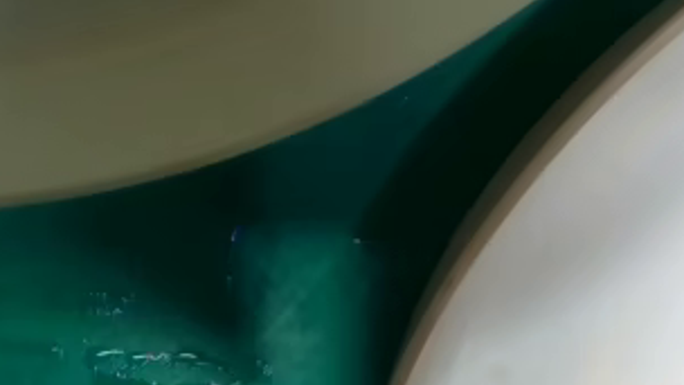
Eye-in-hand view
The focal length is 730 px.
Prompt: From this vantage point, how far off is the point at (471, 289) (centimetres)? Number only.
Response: 9.8

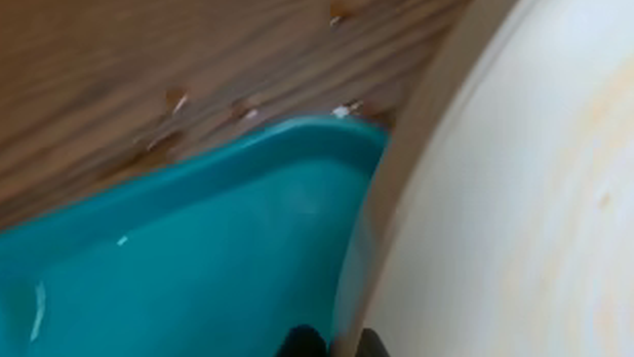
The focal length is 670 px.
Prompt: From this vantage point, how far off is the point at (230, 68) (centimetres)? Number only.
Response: 27.8

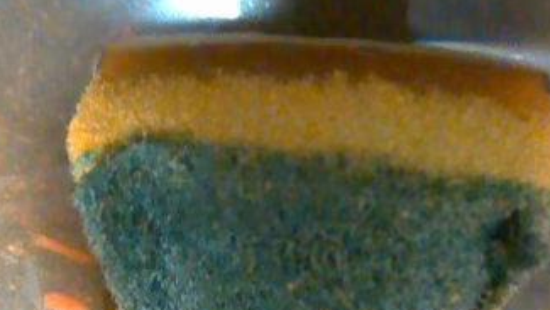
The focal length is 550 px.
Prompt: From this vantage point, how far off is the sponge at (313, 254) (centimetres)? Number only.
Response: 6.2

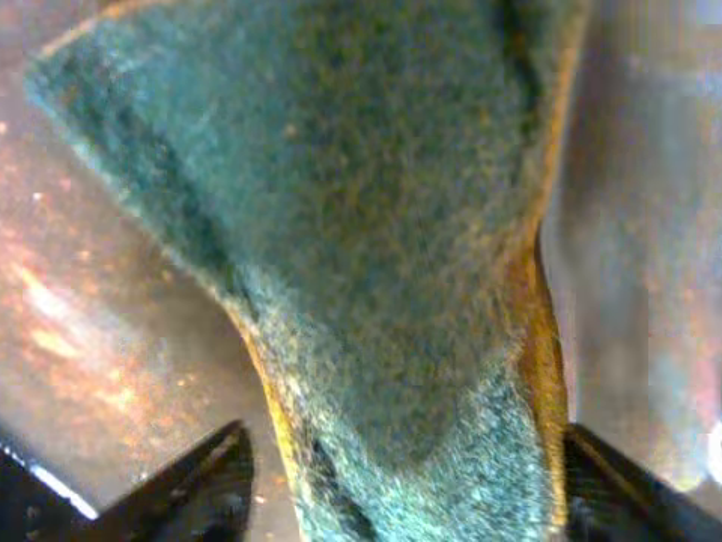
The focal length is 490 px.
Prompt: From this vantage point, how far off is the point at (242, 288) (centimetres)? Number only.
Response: 8.6

